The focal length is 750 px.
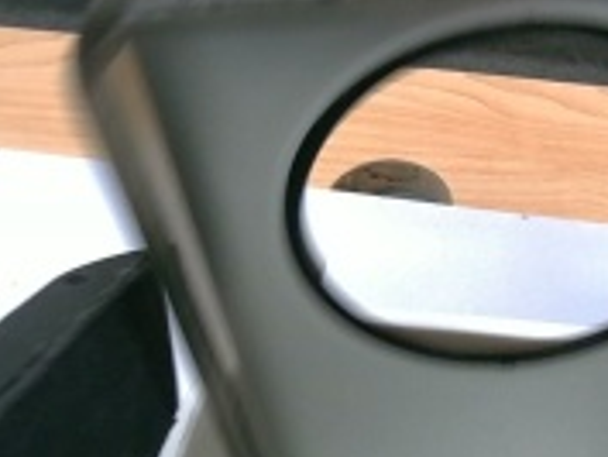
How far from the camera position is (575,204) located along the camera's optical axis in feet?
0.89

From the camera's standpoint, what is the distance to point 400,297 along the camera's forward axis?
239mm

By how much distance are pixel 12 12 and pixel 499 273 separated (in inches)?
56.73

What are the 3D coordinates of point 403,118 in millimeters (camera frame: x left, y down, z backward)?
(-43, -47, -317)

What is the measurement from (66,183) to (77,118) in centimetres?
5.8

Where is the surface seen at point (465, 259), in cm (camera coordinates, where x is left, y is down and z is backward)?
(-5.4, 1.0, -24.5)

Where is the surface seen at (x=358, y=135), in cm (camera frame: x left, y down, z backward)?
(-2.4, -3.9, -31.1)

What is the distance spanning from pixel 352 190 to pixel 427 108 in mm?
64

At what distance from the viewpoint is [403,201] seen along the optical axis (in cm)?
26.6

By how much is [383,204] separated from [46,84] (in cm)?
17.8

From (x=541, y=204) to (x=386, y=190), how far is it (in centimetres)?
5.9

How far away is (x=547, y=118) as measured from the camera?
30.8cm

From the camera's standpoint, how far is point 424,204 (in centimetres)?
26.4

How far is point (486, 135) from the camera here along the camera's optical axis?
30.3 centimetres

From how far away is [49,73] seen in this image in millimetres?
365

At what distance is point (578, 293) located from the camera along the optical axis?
0.23m

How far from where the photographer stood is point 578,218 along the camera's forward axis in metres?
0.27
